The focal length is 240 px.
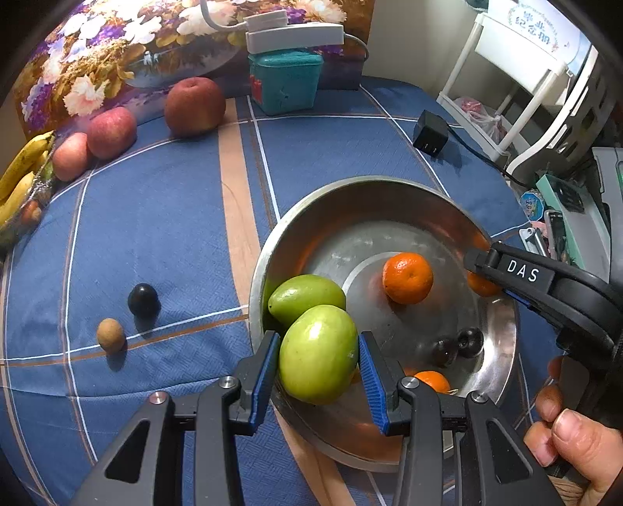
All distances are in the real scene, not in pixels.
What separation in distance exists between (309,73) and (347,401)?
1.107ft

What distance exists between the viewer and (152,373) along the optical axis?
139mm

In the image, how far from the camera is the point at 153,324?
0.497ft

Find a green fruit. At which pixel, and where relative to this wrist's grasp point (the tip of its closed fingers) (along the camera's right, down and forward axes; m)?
[317, 354], offset (0.001, 0.000, -0.031)

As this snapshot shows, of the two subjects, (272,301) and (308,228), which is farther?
(308,228)

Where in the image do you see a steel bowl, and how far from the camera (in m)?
(351, 195), 0.186 m

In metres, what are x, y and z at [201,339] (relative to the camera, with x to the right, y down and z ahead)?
(-0.082, 0.047, 0.155)

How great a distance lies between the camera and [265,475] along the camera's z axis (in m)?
0.124

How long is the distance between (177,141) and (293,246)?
212 mm

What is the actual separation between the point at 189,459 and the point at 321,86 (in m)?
0.481

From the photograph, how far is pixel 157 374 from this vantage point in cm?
13.9

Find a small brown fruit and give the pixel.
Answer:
[110,335]

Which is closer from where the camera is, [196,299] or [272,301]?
[272,301]

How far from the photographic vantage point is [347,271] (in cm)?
19.1

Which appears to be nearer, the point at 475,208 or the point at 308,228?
the point at 308,228

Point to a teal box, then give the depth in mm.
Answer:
(286,86), 219 mm

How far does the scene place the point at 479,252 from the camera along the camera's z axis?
0.498ft

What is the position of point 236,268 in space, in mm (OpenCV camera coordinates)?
(-61, -4, 178)

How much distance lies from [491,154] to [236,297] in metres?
0.528

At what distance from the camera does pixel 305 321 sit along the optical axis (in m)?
0.110

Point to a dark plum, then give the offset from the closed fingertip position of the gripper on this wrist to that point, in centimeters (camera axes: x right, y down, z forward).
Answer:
(143,299), offset (-12.5, -1.6, 1.1)

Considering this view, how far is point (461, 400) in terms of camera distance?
6.8cm
